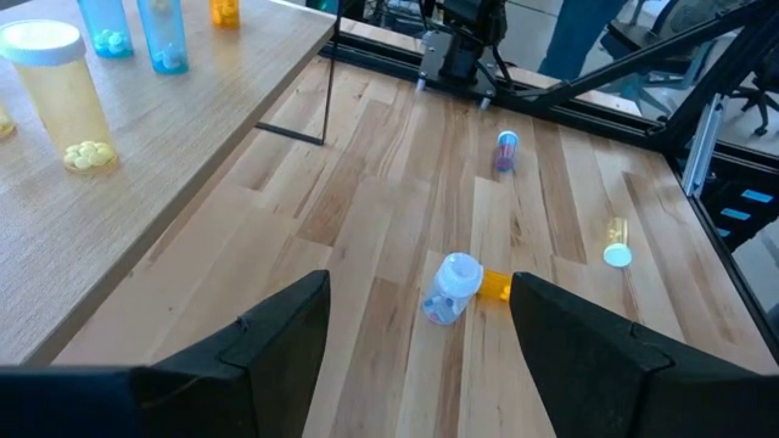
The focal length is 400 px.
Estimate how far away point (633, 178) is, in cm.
57.7
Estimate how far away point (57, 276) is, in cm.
15.1
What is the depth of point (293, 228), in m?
0.38
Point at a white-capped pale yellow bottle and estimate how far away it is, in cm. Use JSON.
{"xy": [41, 43], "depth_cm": 15.0}
